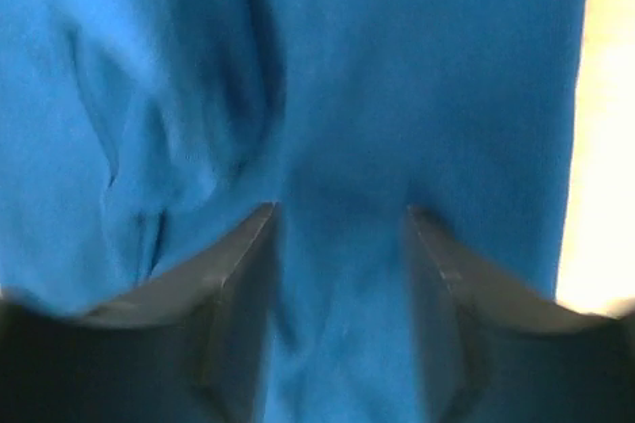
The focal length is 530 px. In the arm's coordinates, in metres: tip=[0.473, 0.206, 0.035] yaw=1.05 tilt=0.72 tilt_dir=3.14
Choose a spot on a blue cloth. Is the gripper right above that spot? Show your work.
Blue cloth: pixel (203, 23)
Spot straight below the gripper: (343, 212)
Offset right in the image ≈ -0.031 m
Offset up in the image ≈ 0.052 m
Image right, in the arm's axes = (cos(yaw), sin(yaw)) = (cos(1.05), sin(1.05)) = (0.498, 0.867)
Image up, in the arm's axes = (-sin(yaw), cos(yaw)) = (-0.867, 0.498)
Move = offset right * image right + offset up * image up = -0.031 * (0.498, 0.867) + 0.052 * (-0.867, 0.498) = (-0.061, -0.001) m
Target = tip + move = (0.473, 0.206) + (-0.061, -0.001) = (0.412, 0.205) m
Length of the move = sqrt((-0.061)^2 + (-0.001)^2) = 0.061 m
Lined up (within 0.02 m)? 0.061 >= 0.02, so no
